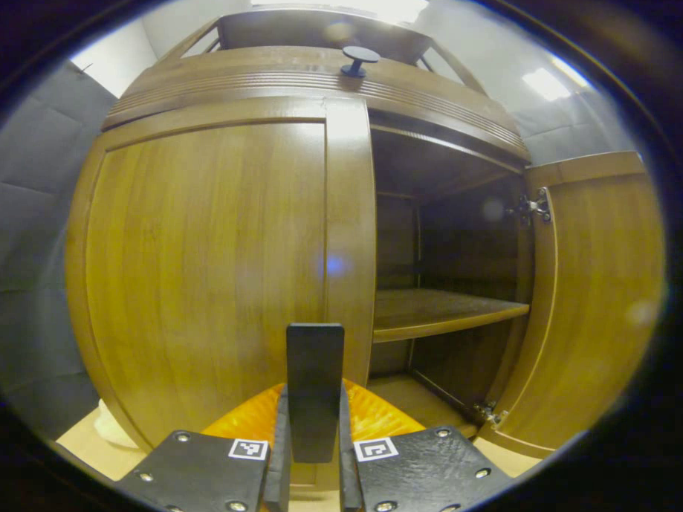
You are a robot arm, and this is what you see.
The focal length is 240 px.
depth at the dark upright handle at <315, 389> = 9.6cm
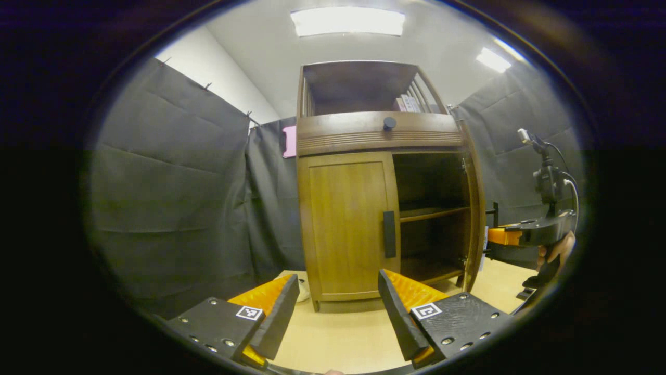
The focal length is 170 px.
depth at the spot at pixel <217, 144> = 92.7cm
